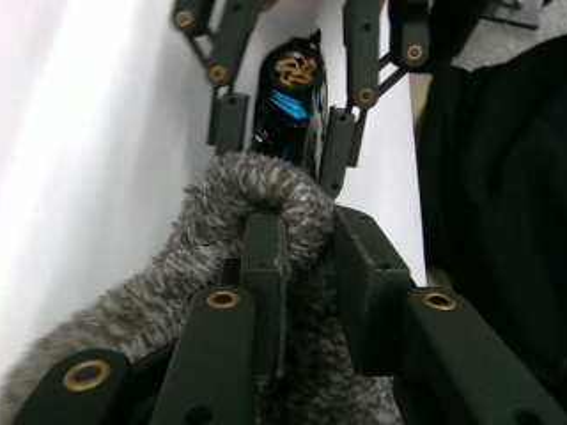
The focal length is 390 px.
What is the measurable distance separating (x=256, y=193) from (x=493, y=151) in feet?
0.910

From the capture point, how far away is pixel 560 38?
1.289 feet

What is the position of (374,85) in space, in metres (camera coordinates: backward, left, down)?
(-0.145, -0.034, -0.047)

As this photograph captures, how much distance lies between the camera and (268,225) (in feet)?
0.310

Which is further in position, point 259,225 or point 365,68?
point 365,68

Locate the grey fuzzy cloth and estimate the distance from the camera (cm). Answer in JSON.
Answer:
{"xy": [190, 266], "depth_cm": 10.5}

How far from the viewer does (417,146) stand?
13.76 inches

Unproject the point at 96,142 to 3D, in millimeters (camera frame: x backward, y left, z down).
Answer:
(-199, 99, -37)

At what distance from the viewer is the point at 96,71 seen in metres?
0.211

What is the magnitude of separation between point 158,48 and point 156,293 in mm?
169

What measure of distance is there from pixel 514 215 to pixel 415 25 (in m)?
0.203

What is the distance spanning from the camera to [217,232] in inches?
4.25

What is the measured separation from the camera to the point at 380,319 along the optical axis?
0.255 ft

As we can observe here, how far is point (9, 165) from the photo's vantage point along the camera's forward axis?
0.617 ft

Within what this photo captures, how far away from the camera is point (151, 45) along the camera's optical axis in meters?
0.222

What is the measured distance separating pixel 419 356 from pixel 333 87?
19.8cm

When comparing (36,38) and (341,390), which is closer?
(341,390)

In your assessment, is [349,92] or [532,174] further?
[532,174]
